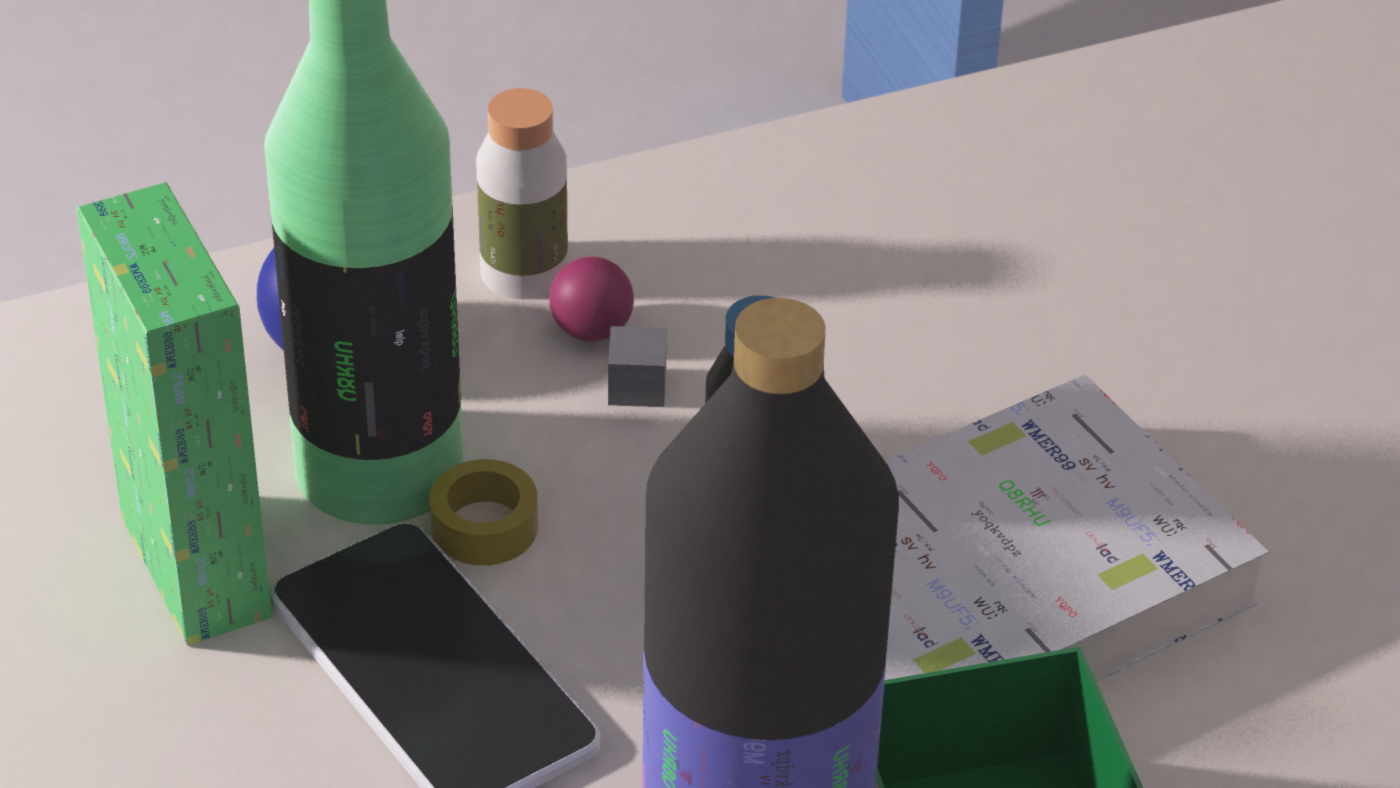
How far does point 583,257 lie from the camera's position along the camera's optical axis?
151.8 centimetres

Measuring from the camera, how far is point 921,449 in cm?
143.1

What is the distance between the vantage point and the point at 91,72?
308.1 cm

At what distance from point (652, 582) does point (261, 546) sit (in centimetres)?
28.6

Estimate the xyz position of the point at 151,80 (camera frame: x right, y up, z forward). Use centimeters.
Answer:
(-52.0, 29.7, 307.4)

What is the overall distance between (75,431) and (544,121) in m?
0.257

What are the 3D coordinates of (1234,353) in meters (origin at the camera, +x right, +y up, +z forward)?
(0.252, 0.019, 1.530)

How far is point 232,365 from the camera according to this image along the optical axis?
129.0 centimetres

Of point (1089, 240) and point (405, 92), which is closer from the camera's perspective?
point (405, 92)

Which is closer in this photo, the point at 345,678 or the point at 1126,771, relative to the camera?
the point at 1126,771

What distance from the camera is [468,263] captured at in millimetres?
1568

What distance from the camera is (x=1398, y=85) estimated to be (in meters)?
1.685

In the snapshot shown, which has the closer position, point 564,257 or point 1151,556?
point 1151,556

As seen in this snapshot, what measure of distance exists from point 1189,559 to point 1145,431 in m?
0.118

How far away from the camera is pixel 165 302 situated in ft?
4.172

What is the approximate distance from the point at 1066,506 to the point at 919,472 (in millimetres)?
66

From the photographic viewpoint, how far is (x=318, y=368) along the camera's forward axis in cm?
138.0

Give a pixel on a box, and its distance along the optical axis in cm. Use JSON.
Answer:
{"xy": [177, 410], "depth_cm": 129.2}

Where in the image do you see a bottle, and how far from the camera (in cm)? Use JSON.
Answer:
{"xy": [768, 576], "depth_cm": 109.1}
